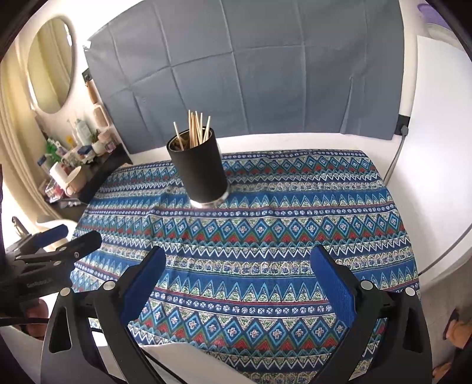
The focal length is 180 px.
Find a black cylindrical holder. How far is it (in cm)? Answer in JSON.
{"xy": [199, 165], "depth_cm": 36.3}
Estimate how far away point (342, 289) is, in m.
0.07
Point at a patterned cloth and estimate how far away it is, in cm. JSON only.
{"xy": [238, 291], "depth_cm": 29.4}
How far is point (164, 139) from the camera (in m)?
0.69
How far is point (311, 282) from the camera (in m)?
0.28
